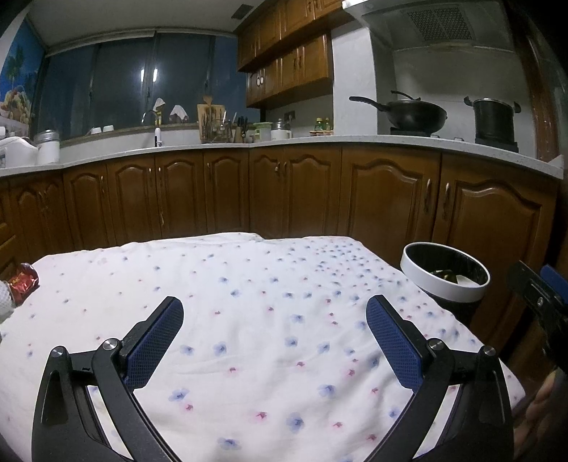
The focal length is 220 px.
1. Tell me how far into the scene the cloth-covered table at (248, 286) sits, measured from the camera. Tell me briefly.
Maybe 0.33 m.
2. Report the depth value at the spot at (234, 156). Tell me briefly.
Close to 1.58 m.
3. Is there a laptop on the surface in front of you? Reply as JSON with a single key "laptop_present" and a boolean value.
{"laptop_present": false}
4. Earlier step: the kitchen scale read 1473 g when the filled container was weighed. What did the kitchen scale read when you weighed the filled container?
The kitchen scale read 1473 g.
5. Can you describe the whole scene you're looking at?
I'm in a kitchen, facing a surface covered with a white cloth that has small blue and pink flower-like marks. Behind it, brown wooden cabinets run below a counter with a dark wok and a dark pot on the right, and more wooden cabinets hang above. There is also a black and white round container near the right side of the cloth, and dark windows at the back.
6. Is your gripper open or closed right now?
It is open.
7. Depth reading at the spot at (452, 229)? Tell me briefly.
It's roughly 0.59 m from the lens.
